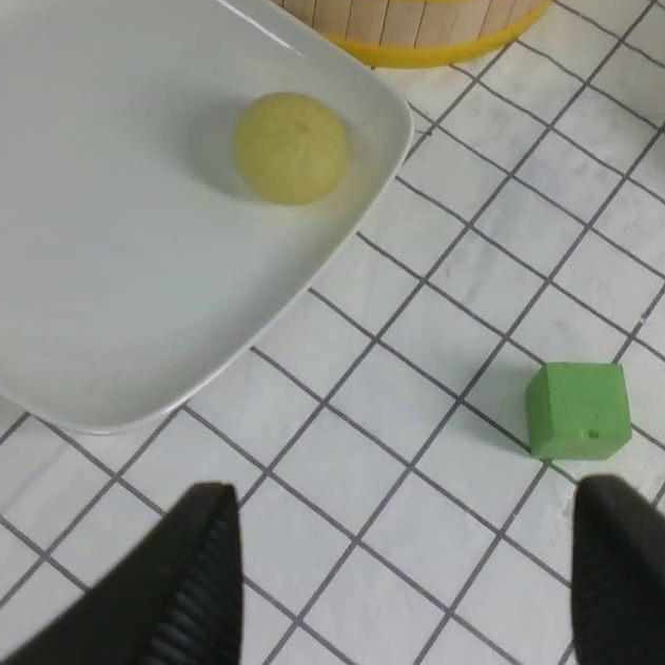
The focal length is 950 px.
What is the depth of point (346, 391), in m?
0.43
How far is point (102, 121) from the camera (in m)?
0.47
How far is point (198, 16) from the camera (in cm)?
50.6
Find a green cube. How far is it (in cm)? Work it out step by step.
Pixel: (578, 392)
Edge pixels: (527, 411), (628, 411)
Size in the image = 628 − 527 = 101 px
Real size ≈ 4.3 cm
Depth = focal length × real size ÷ size in the image = 950 × 4.3 ÷ 101 = 40.4 cm
